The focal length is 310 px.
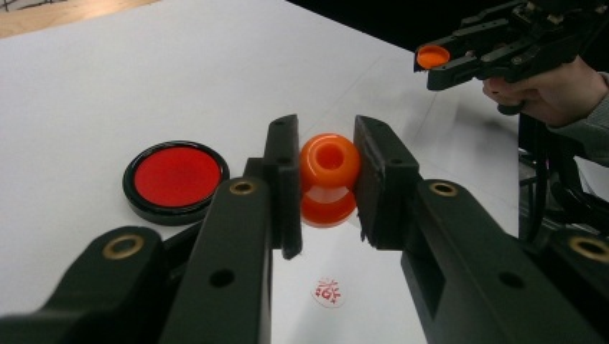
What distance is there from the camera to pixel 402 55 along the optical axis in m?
0.465

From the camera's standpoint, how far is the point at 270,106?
31.1cm

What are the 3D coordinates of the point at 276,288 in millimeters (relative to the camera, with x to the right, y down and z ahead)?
(-17, 69, 184)

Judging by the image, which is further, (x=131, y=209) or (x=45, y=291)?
(x=131, y=209)

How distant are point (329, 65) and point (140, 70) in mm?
218

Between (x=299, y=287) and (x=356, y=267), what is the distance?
0.138 feet

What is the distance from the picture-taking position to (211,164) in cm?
22.6

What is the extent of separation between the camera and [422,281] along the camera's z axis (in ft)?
0.241

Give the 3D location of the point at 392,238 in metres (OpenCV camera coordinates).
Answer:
(0.024, 0.018, 0.087)

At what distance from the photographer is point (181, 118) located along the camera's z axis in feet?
0.891

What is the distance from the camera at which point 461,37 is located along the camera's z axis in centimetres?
28.8

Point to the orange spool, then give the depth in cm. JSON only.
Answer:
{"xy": [329, 178], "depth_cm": 9.7}

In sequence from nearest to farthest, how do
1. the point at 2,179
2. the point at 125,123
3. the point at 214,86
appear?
the point at 2,179, the point at 125,123, the point at 214,86

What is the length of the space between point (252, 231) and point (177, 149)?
0.190 meters

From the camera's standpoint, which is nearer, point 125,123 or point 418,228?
point 418,228

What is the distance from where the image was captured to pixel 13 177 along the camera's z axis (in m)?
0.200

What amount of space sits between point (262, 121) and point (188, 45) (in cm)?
15.5

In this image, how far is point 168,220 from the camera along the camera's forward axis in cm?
19.3
